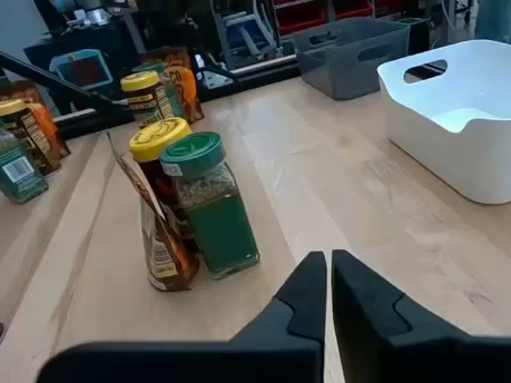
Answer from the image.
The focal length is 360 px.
(1) A person stands opposite the camera, facing it. Is 'reach right from the green-lidded jar at (194, 163)' the right advice for getting the yellow-lidded jar at (11, 110)?
Solution: yes
(2) If this photo is mirrored horizontally, which side of the yellow-lidded jar at (11, 110) will the green-lidded jar at (194, 163) be on, right or left?
Solution: left
(3) With two side-by-side cameras at this spot, which would have the smaller pixel offset between views: the yellow-lidded jar at (11, 110) or the green-lidded jar at (194, 163)?
Solution: the yellow-lidded jar
(4) Suppose scene points in front of the lens get negative z values. Which object's z is the maximum of the two, the green-lidded jar at (194, 163) or the yellow-lidded jar at (11, 110)?
Solution: the green-lidded jar
